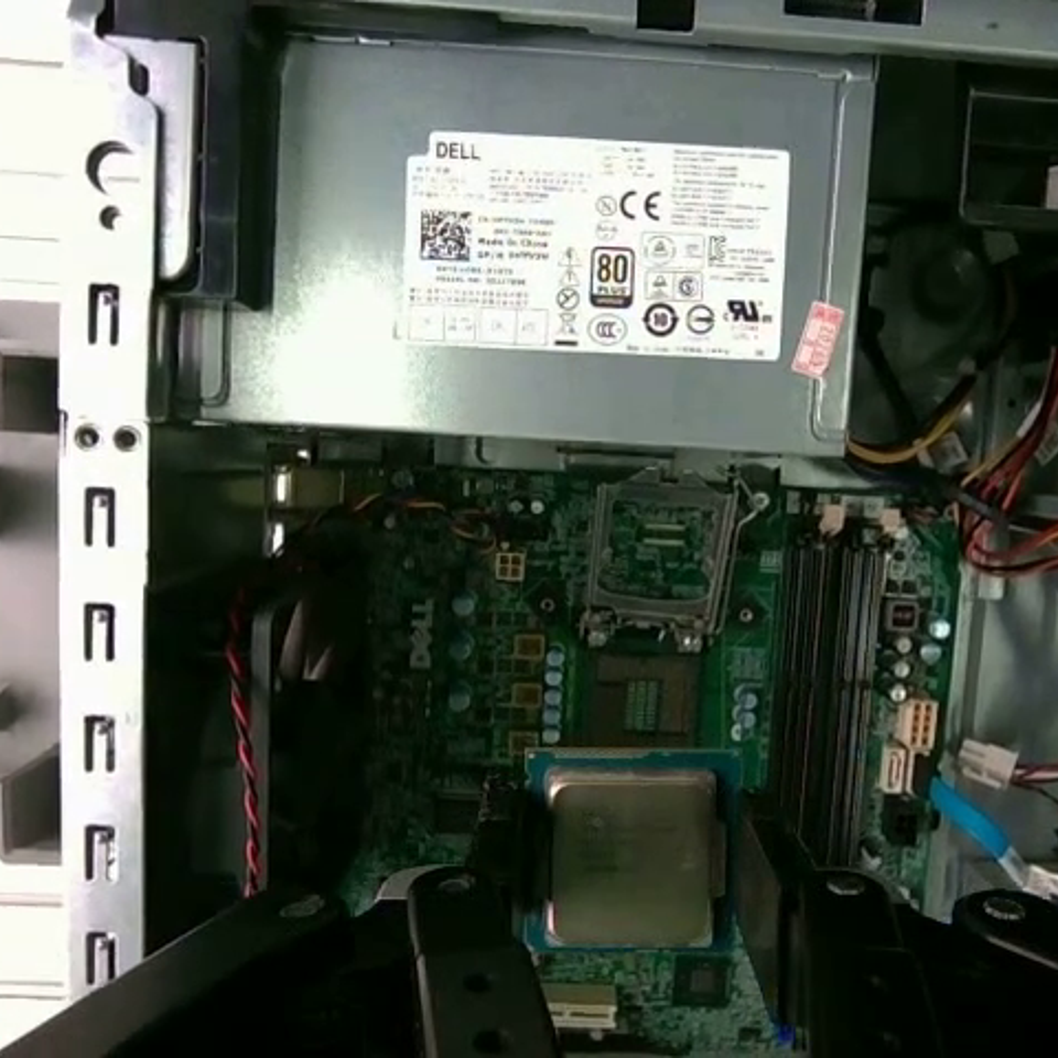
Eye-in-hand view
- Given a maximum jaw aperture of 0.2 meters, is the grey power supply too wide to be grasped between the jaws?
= no
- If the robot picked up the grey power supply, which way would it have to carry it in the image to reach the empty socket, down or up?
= down
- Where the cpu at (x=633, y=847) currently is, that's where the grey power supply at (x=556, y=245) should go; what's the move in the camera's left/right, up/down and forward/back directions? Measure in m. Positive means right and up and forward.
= +0.01, -0.11, -0.02
